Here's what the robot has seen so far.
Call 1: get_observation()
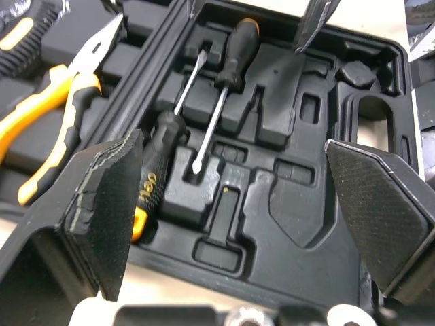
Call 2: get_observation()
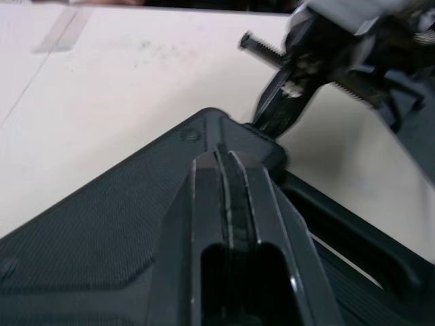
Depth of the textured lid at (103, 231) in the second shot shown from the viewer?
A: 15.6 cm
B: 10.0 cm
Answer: B
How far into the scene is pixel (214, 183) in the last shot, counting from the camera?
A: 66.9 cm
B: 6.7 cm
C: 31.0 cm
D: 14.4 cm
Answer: B
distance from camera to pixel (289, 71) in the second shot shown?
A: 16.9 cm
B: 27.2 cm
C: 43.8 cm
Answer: A
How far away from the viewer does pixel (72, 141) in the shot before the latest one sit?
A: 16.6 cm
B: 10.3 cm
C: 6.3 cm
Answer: A
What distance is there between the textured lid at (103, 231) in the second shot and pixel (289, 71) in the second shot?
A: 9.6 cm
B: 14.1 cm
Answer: B
